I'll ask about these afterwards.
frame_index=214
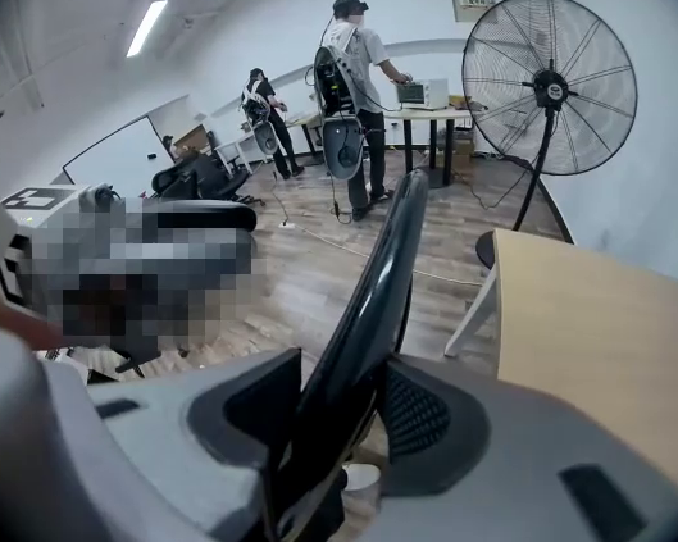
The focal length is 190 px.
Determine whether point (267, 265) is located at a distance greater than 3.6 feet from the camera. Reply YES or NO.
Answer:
YES
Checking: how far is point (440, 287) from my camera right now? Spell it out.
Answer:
four feet
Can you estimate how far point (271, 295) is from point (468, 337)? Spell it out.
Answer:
four feet
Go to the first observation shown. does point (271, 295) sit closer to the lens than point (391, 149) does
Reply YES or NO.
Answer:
YES
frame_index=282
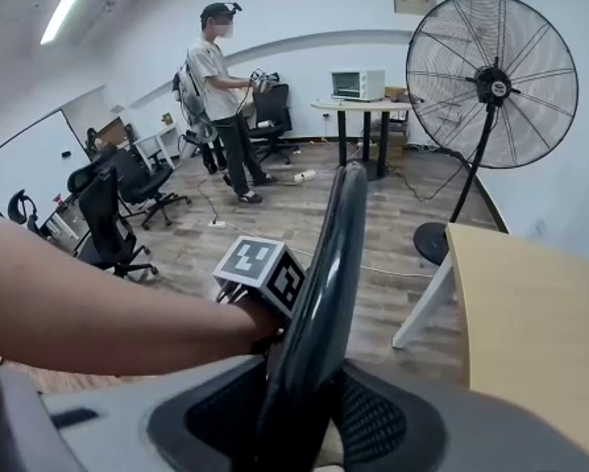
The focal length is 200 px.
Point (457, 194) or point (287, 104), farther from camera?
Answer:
point (287, 104)
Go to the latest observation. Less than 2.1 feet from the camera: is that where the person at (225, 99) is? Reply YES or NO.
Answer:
NO
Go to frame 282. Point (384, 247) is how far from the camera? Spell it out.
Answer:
four feet
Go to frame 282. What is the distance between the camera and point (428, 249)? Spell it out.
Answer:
four feet
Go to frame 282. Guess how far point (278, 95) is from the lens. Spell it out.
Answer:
eight feet
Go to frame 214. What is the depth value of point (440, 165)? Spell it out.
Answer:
seven feet
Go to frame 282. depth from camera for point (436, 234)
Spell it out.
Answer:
four feet
